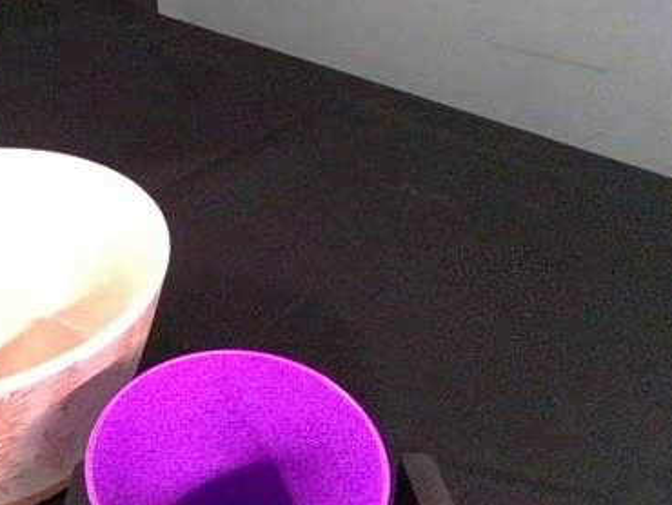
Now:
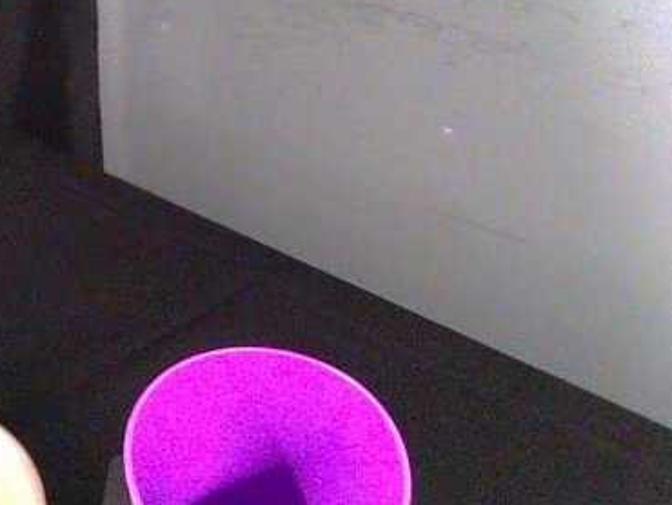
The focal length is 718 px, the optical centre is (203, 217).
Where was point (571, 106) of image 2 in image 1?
out of view
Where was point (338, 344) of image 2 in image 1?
[419, 147]
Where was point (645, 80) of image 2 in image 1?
out of view
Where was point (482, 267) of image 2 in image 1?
[555, 103]
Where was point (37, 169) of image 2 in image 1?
[100, 14]
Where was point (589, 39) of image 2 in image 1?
out of view
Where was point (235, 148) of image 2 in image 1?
[293, 1]
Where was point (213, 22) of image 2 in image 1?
out of view
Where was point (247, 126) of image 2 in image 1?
out of view
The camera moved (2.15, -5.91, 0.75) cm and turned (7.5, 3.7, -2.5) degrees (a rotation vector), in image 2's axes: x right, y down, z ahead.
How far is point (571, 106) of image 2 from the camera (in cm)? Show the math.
Match in image 1: out of view, so can't triangulate
Depth ≈ 65.9 cm
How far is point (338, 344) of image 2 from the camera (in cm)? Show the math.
Match in image 1: (419, 147)
Lens distortion: small
With the camera's turn undone = (419, 147) rotated by (-7.5, -3.7, 2.5) degrees = (369, 250)
Parallax in y = 250 - 344 = -94 px
Pixels from centre = 250 - 217 = 33 px
Depth = (focal length × move down - pixels from centre × move ahead) / parallax = (718 × (-5.91) - 33 × 0.75) / (-94) = (-4243.38 - 24.75) / (-94) = -4268.13 / (-94) = 45.4 cm
